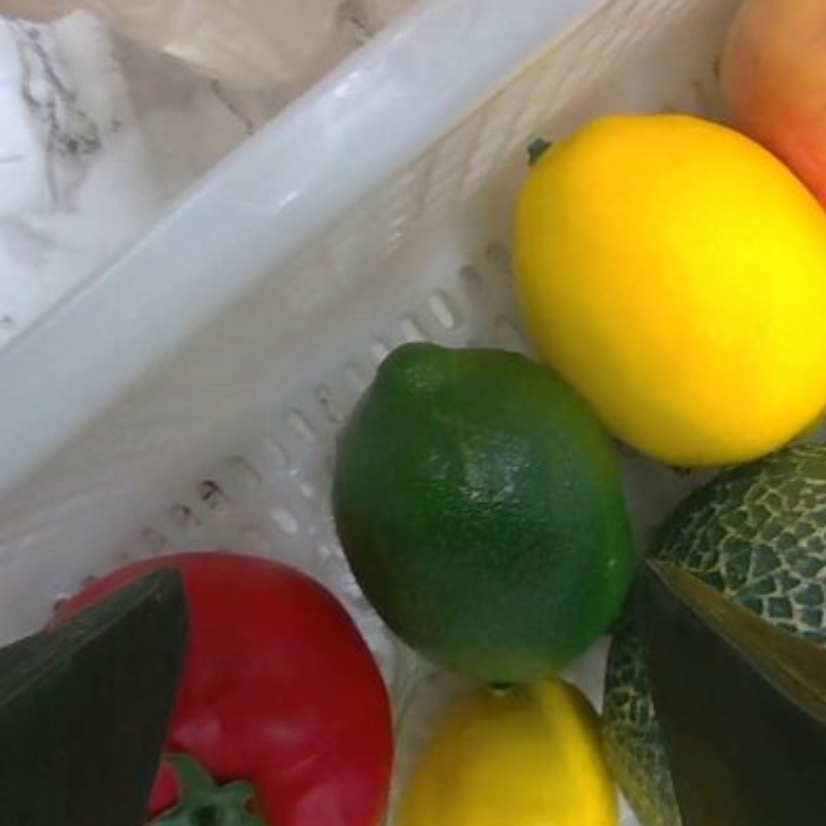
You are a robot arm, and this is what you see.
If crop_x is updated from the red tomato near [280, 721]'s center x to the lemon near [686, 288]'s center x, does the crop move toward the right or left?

right

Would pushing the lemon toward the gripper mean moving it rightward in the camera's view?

no

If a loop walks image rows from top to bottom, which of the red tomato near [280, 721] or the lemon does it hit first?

the lemon

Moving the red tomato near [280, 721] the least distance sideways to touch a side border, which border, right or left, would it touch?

left

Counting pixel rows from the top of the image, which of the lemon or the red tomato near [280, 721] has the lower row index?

the lemon

